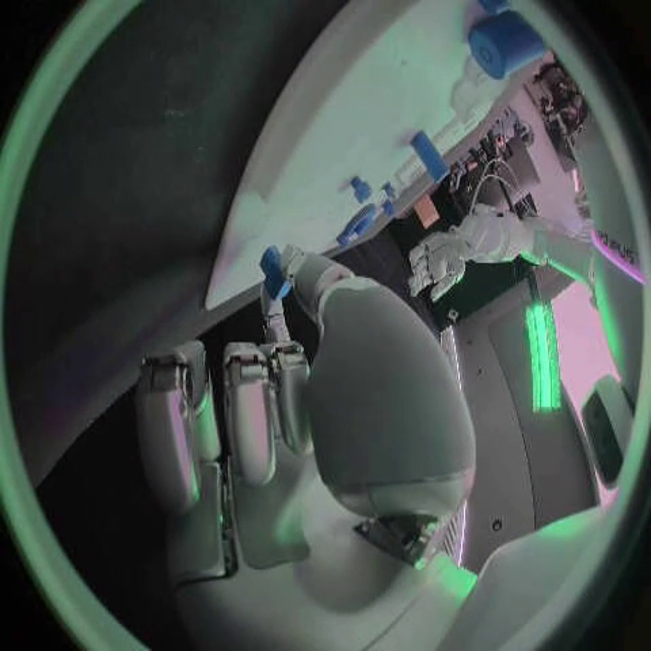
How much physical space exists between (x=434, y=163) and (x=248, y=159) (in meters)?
0.142

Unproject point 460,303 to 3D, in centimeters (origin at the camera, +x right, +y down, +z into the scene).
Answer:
(225.9, -28.4, 242.8)

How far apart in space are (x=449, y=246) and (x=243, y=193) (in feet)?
1.336

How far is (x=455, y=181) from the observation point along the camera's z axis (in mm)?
996

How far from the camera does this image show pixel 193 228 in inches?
3.08

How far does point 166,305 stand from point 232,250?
0.197 feet

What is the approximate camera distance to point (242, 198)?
82 mm

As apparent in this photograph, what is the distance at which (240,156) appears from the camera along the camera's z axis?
2.61 inches

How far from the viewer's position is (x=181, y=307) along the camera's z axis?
12.4cm

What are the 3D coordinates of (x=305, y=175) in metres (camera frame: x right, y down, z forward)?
(-0.007, -0.061, 0.081)

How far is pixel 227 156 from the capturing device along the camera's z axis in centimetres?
6.1

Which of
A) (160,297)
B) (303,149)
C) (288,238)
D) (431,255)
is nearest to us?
(303,149)

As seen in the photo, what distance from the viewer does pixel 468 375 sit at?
5.484ft

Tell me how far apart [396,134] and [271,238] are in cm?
11.5

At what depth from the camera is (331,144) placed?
71mm

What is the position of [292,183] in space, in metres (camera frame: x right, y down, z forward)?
(-0.014, -0.056, 0.080)

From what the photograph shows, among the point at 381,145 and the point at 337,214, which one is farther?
the point at 337,214

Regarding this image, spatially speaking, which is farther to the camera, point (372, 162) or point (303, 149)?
point (372, 162)

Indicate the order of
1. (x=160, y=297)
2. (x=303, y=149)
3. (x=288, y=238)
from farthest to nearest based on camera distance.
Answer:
(x=288, y=238) > (x=160, y=297) > (x=303, y=149)

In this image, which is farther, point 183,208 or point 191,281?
point 191,281

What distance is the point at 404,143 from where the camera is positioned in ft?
0.367

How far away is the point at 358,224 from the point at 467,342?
2.667m
